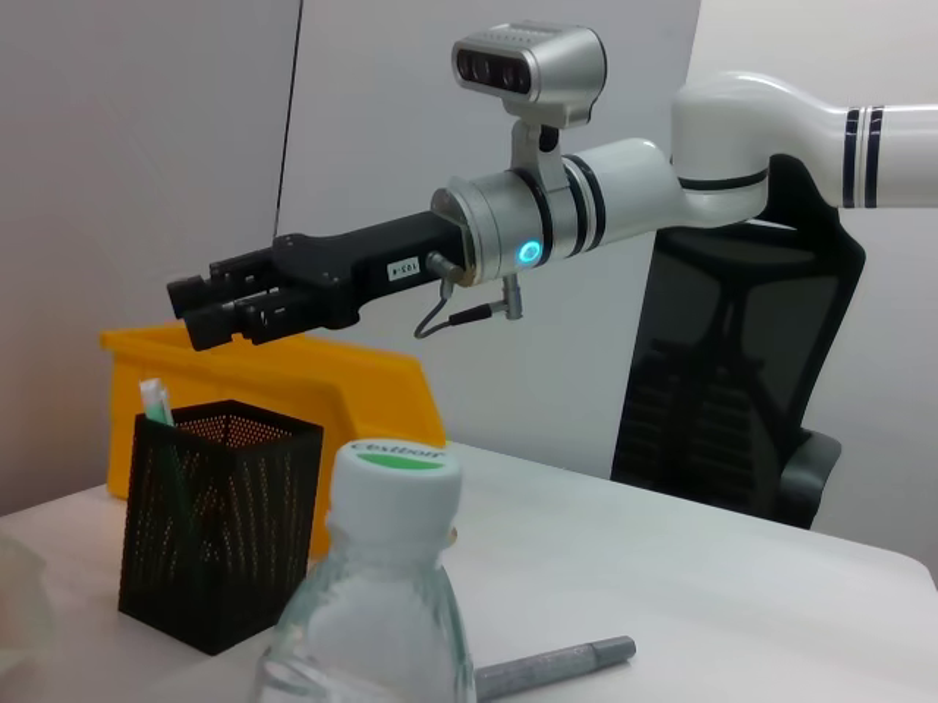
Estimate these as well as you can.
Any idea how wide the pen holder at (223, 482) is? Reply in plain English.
It measures about 0.097 m.
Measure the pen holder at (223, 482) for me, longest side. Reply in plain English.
About 0.144 m.
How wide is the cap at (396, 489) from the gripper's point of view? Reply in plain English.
Best guess: 0.030 m.
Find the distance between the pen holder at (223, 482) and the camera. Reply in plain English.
Roughly 0.440 m from the viewpoint.
